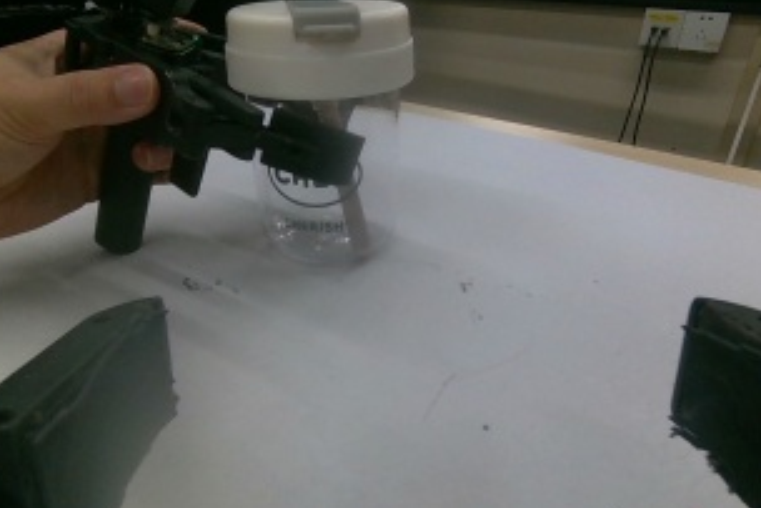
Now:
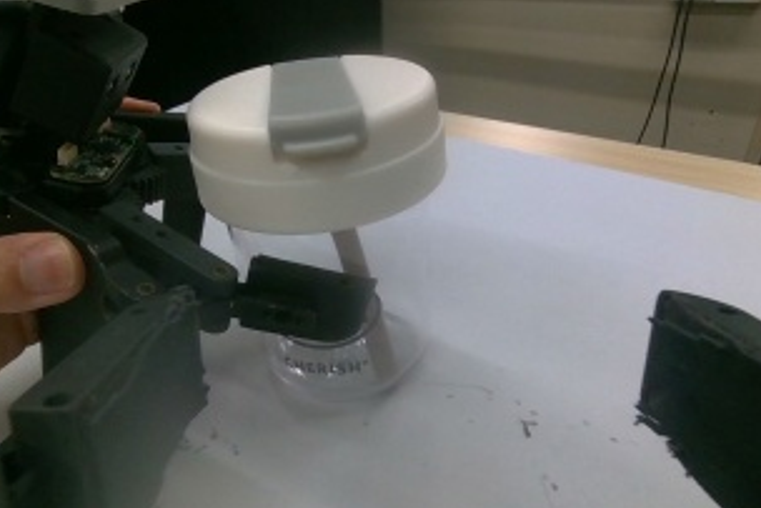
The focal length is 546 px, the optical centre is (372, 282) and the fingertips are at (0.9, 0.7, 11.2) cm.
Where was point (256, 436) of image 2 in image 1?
[252, 282]
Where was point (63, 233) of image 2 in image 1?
[148, 64]
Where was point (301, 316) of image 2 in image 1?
[308, 150]
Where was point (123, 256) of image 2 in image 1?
[188, 86]
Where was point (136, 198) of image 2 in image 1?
[196, 73]
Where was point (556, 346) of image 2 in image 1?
[496, 244]
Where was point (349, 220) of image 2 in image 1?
[344, 90]
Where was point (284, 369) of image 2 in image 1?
[280, 239]
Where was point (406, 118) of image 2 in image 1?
[388, 23]
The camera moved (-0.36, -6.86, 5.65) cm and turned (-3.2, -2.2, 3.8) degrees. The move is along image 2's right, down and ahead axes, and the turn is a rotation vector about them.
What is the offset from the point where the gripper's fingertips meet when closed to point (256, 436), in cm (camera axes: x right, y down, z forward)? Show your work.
In image 1: (252, 282)
Lens distortion: small
With the camera's turn undone = (252, 282) rotated by (3.2, 2.2, -3.8) degrees = (273, 259)
Parallax in y = 259 - 436 = -177 px
Pixels from centre = 259 - 282 = -23 px
Depth = (focal length * move down - pixels from centre * move ahead) / parallax = (546 * (-6.86) - (-23) * 5.65) / (-177) = (-3745.56 - (-129.95)) / (-177) = -3615.61 / (-177) = 20.4 cm
Right of the camera = (x - centre x) * depth / focal length = (256 - 372) * 20.4 / 546 = -4.3 cm
Down from the camera = (y - centre y) * depth / focal length = (436 - 282) * 20.4 / 546 = 5.8 cm
From the fingertips = (right, down, depth) - fingertips = (-4.3, 5.8, 20.4) - (0.9, 0.7, 11.2) = (-5.2, 5.1, 9.2) cm
Is that point where the fingertips would close? no
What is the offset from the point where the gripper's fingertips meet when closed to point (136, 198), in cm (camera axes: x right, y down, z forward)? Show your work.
In image 1: (196, 73)
Lens distortion: small
With the camera's turn undone = (196, 73) rotated by (3.2, 2.2, -3.8) degrees = (201, 52)
Parallax in y = 52 - 198 = -146 px
Pixels from centre = 52 - 282 = -230 px
Depth = (focal length * move down - pixels from centre * move ahead) / parallax = (546 * (-6.86) - (-230) * 5.65) / (-146) = (-3745.56 - (-1299.5)) / (-146) = -2446.06 / (-146) = 16.8 cm
Right of the camera = (x - centre x) * depth / focal length = (136 - 372) * 16.8 / 546 = -7.3 cm
Down from the camera = (y - centre y) * depth / focal length = (198 - 282) * 16.8 / 546 = -2.6 cm
From the fingertips = (right, down, depth) - fingertips = (-7.3, -2.6, 16.8) - (0.9, 0.7, 11.2) = (-8.2, -3.3, 5.6) cm
Is that point where the fingertips would close? no
